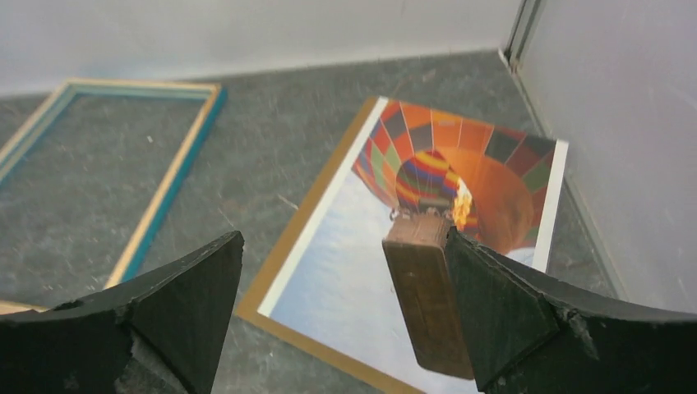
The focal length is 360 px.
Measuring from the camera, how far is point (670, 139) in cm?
35.9

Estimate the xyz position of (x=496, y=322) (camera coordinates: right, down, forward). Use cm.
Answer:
(4.2, 3.5, 9.9)

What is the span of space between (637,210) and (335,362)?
38.4 cm

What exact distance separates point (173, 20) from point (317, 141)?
34.9 centimetres

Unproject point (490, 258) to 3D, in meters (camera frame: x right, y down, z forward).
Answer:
(0.044, 0.018, 0.108)

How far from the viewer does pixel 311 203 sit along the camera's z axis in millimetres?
504

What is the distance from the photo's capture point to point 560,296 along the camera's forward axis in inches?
3.11

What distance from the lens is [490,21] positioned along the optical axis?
0.64 m

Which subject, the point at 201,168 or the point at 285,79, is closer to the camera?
the point at 201,168

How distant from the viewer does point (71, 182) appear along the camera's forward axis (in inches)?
22.47

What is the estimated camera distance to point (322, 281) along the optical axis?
44.0 centimetres

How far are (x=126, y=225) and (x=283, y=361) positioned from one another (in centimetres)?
31.3

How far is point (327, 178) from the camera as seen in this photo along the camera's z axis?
1.723ft

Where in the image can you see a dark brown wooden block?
(422, 296)

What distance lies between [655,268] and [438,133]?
1.026 feet

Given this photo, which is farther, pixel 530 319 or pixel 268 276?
pixel 268 276

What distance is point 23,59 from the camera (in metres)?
0.68

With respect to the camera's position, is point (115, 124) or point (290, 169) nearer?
point (290, 169)
